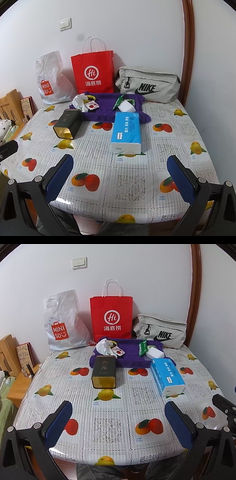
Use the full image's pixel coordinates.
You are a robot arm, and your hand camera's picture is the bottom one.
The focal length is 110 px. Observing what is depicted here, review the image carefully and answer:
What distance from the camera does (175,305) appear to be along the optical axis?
2.203 ft

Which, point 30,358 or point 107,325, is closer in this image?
point 107,325

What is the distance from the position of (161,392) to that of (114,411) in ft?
0.57

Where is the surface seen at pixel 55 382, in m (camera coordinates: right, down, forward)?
(-0.258, 0.079, 0.402)

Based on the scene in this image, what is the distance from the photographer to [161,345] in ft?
1.98

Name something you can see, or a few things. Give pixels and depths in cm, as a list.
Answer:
- purple towel (129, 354): 55.8 cm
- red paper bag (111, 316): 57.8 cm
- white plastic bag (62, 324): 47.7 cm
- green packet (143, 348): 56.7 cm
- strawberry-printed packet (118, 352): 53.6 cm
- table (111, 411): 31.3 cm

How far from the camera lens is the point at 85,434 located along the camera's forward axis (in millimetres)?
249

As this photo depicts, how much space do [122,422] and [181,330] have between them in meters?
0.65

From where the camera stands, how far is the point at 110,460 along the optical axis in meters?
0.19

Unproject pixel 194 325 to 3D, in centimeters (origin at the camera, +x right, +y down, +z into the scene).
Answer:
(60.2, -30.3, 70.6)

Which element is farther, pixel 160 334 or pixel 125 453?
pixel 160 334

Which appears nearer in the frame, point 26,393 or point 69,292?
point 26,393

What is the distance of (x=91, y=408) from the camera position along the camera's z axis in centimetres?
31.8

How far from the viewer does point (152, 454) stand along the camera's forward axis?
0.20 meters

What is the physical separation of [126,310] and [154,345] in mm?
247

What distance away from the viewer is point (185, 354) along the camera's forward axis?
60.9 centimetres

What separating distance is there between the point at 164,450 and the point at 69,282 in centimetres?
89.9

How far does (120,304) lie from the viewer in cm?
54.0
